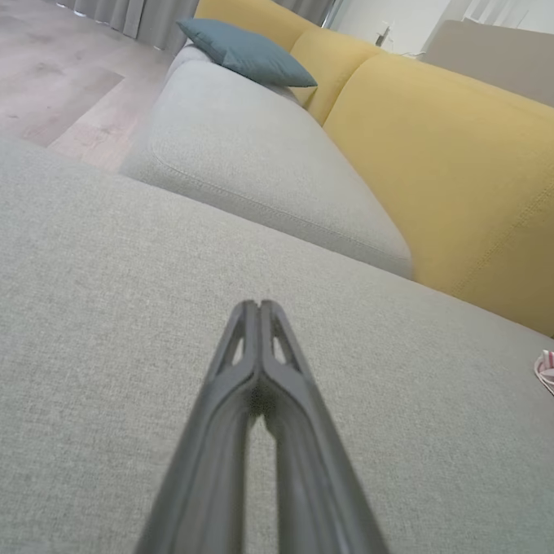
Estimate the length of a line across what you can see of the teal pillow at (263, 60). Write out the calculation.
True size: about 64.6 cm
Edges: (179, 21), (315, 85)
Size in pixels = sqrt((315 - 179)^2 + (85 - 21)^2) = 150 px
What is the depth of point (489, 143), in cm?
75.3
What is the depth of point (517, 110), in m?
0.754
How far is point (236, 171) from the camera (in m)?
0.660
